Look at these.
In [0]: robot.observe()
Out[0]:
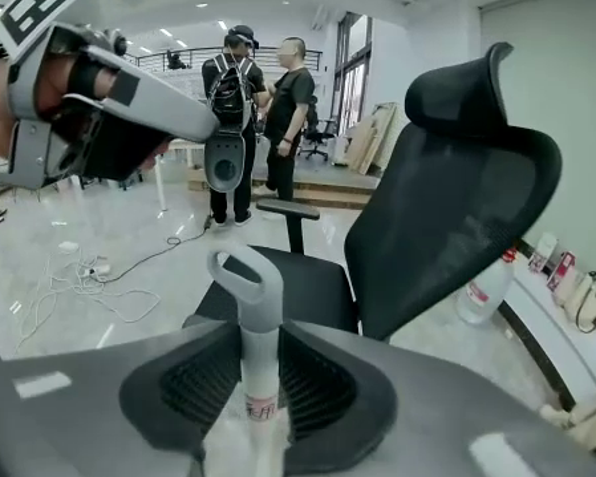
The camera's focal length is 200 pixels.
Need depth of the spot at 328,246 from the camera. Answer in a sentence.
The depth is 1.78 m.
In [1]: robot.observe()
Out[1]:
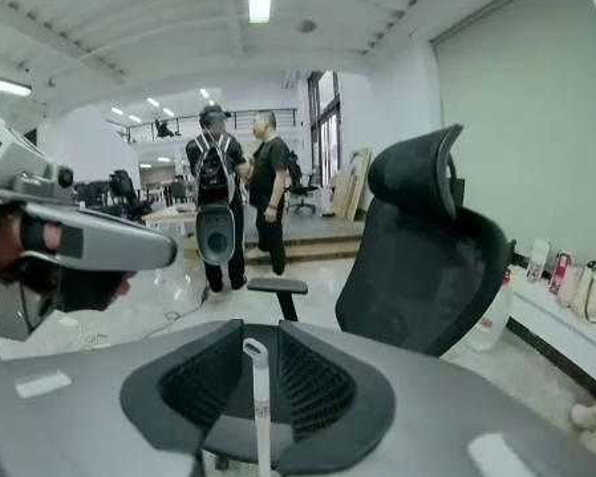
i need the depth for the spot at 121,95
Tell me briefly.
1.98 m, roughly.
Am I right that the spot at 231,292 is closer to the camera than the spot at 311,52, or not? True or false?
True
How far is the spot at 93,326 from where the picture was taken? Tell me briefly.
About 1.16 m from the camera.
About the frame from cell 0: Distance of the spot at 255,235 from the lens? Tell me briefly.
Maybe 1.76 m.
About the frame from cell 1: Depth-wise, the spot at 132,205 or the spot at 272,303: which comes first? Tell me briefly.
the spot at 272,303
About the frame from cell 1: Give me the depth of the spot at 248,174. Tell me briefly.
About 1.66 m from the camera.
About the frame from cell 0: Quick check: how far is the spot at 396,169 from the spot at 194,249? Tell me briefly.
About 1.48 m, straight-line.
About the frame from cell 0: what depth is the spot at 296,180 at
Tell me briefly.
2.64 m.
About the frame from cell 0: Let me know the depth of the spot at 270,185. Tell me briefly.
Looks like 2.35 m.
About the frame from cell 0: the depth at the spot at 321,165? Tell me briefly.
3.47 m from the camera.
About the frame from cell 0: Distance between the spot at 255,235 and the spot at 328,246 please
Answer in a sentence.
They're about 0.65 m apart.
